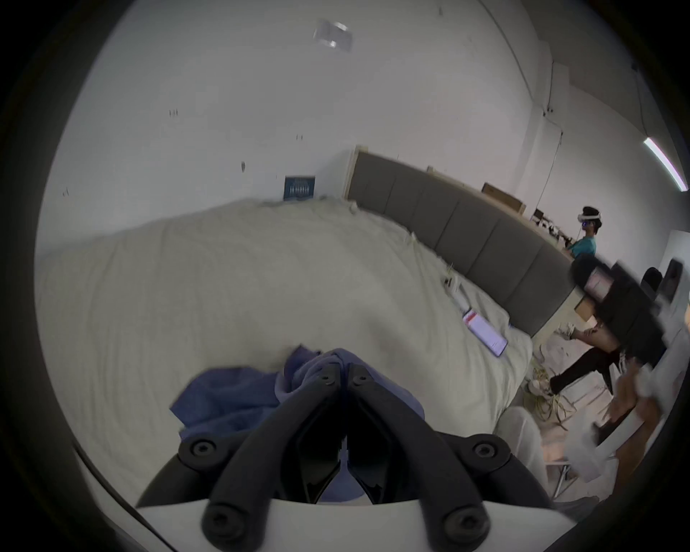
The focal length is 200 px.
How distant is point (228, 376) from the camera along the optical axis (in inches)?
10.61

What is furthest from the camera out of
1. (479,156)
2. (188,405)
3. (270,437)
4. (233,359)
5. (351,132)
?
(479,156)

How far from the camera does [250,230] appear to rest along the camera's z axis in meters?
0.643

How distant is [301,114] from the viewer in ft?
2.502

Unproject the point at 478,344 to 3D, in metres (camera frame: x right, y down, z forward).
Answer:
(0.353, 0.181, 0.450)

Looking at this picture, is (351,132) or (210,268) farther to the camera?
(351,132)

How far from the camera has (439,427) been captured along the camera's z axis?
28.4 centimetres

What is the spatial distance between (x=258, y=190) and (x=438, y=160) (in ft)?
4.897

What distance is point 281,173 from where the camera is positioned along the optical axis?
91.6 cm

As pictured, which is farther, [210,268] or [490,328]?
[490,328]

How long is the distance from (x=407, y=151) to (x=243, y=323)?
58.48 inches

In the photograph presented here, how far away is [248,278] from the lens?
461 millimetres

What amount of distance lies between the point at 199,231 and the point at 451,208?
88.9 centimetres

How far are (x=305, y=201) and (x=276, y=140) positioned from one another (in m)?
0.349

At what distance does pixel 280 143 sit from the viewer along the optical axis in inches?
32.01

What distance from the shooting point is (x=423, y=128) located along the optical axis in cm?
117.7

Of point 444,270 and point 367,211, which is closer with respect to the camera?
point 444,270

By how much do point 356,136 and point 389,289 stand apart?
95.2cm

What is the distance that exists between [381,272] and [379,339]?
0.227 metres

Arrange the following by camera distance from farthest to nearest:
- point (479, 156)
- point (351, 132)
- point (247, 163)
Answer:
1. point (479, 156)
2. point (351, 132)
3. point (247, 163)

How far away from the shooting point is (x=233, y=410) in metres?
0.220

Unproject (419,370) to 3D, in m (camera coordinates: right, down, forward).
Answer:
(0.153, 0.194, 0.375)

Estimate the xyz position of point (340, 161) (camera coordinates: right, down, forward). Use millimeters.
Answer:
(-32, -661, 1051)
